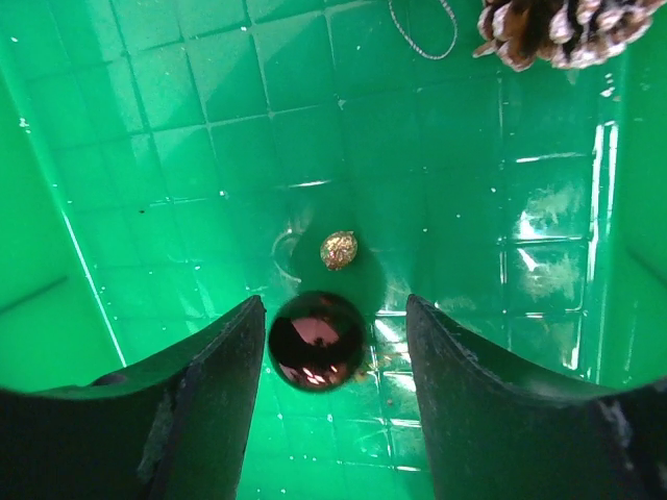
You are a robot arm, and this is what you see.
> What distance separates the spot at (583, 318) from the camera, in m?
~0.143 m
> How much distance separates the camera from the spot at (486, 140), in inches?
~5.1 in
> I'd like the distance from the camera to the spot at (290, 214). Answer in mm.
~155 mm
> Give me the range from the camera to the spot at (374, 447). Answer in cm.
~19.0 cm
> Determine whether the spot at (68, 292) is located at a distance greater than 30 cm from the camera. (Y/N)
N
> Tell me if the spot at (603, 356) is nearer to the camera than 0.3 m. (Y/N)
Y
